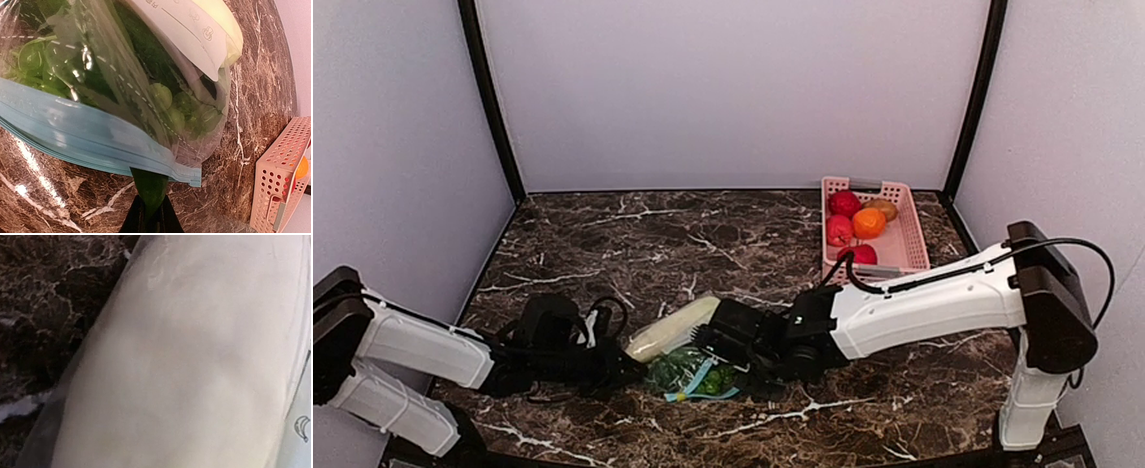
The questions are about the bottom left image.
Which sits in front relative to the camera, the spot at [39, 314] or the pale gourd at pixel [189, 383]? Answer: The pale gourd at pixel [189, 383]
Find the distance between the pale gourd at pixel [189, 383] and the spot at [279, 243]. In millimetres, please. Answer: 68 millimetres
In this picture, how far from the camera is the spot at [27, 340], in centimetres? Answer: 9.5 centimetres
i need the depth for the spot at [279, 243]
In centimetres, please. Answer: 10.9 centimetres
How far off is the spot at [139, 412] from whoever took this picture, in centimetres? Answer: 7.2 centimetres
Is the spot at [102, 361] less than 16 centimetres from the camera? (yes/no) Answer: Yes
